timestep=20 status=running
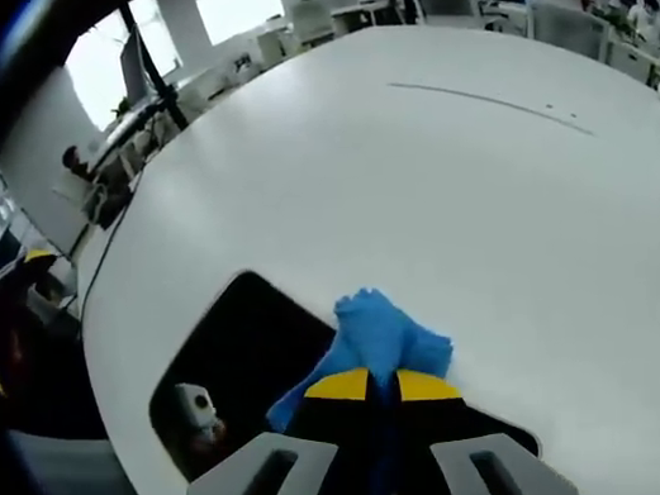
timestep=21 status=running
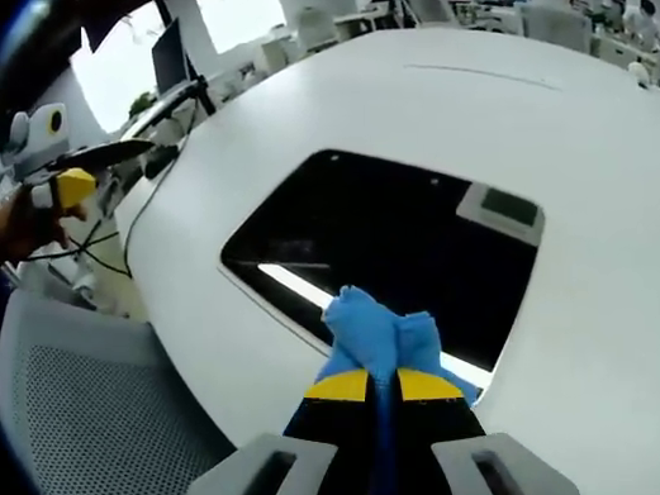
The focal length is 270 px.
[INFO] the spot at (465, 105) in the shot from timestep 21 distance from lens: 268 mm
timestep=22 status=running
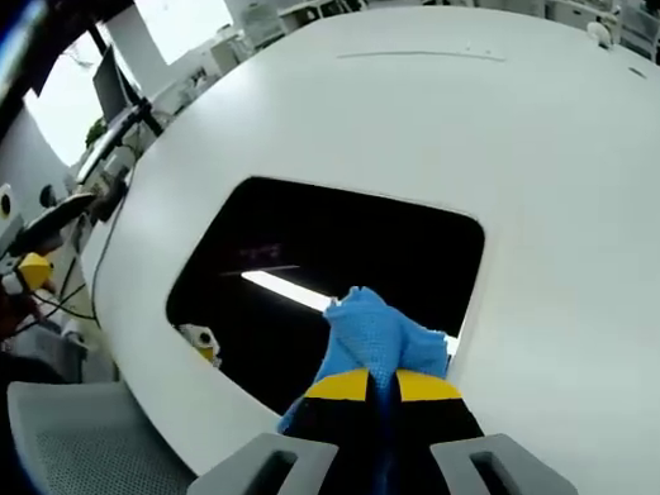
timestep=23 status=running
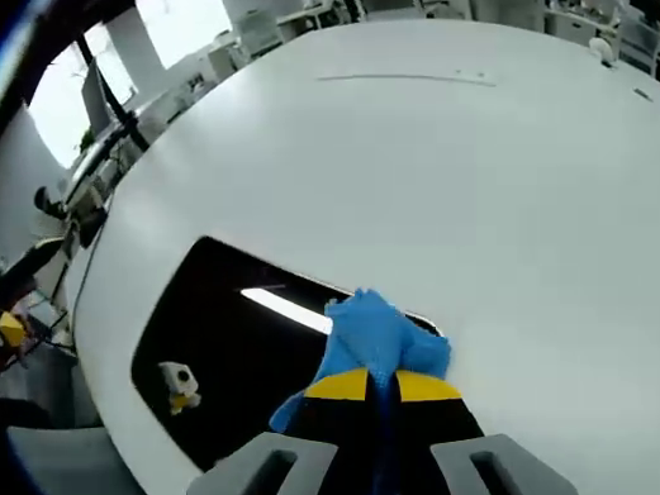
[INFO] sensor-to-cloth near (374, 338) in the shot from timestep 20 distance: 112 mm
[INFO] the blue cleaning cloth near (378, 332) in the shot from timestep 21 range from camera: 112 mm
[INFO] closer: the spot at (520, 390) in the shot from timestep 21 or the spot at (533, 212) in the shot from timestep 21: The spot at (520, 390) in the shot from timestep 21
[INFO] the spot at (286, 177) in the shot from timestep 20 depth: 256 mm
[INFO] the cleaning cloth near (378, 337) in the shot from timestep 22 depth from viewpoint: 108 mm
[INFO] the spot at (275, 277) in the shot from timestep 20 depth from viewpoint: 188 mm
